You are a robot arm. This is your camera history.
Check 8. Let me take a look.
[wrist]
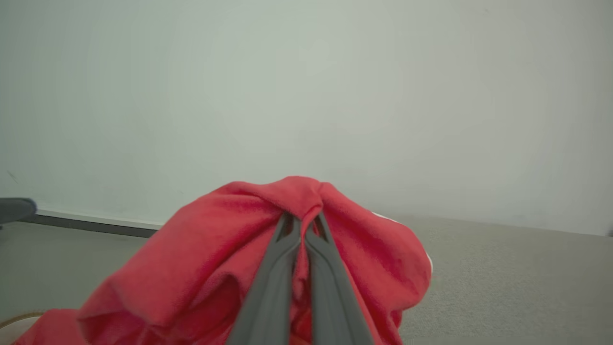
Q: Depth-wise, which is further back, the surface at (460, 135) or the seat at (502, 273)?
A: the surface at (460, 135)
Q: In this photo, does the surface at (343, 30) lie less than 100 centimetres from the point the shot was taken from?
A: yes
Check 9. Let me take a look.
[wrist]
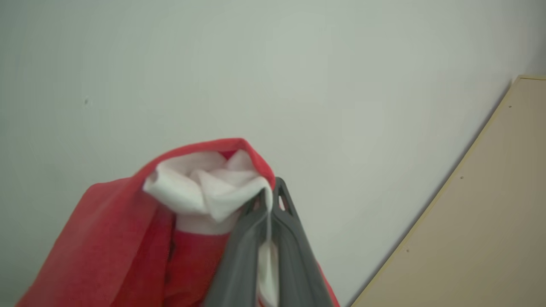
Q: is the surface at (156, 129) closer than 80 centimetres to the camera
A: yes
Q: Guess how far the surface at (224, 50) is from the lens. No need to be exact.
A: 42 centimetres
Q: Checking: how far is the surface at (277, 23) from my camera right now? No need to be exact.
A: 42 centimetres
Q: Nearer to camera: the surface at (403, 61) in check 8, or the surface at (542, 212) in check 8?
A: the surface at (403, 61) in check 8
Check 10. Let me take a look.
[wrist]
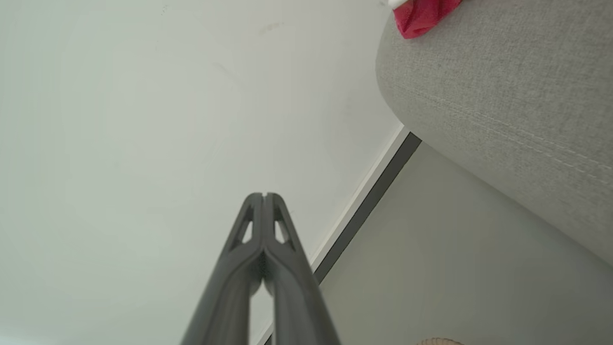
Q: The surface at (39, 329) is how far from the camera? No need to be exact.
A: 75 centimetres
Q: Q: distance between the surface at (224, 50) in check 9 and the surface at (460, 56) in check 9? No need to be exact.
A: 56 centimetres
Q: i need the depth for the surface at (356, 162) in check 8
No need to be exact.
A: 73 centimetres
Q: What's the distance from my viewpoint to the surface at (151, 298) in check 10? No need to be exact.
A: 79 centimetres
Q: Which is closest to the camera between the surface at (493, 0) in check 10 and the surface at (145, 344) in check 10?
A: the surface at (493, 0) in check 10
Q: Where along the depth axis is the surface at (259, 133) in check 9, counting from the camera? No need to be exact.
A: 44 centimetres
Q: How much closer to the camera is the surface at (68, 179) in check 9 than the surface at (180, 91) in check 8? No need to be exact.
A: 24 centimetres
